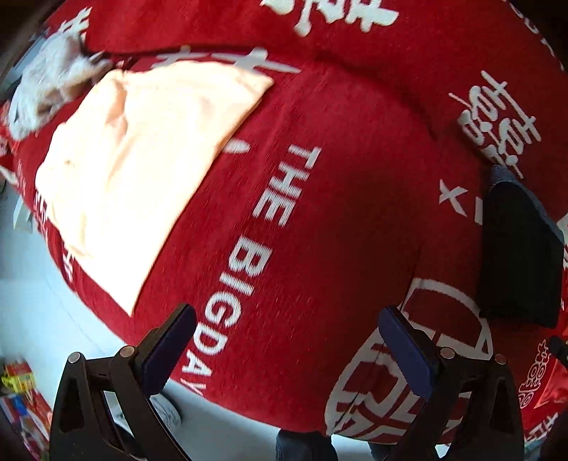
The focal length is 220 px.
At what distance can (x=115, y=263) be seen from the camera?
8.43 inches

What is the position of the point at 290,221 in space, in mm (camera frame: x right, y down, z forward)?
(6, -21, 228)

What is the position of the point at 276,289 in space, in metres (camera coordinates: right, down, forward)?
(-0.009, 0.049, 0.215)

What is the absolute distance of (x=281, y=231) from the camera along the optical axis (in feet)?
0.74

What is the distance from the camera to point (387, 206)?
0.24 meters

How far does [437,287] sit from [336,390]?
176mm

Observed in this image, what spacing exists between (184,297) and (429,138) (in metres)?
0.42

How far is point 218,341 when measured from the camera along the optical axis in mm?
203

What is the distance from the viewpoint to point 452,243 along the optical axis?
24.0 cm

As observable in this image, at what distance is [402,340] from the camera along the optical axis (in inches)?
3.05

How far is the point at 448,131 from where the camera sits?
273mm

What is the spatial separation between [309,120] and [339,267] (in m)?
0.19

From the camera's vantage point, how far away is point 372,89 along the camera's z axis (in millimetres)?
285

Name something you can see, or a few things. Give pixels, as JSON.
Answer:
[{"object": "pants", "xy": [520, 255]}, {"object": "pale cream garment", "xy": [141, 170]}]

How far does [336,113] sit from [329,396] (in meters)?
0.37
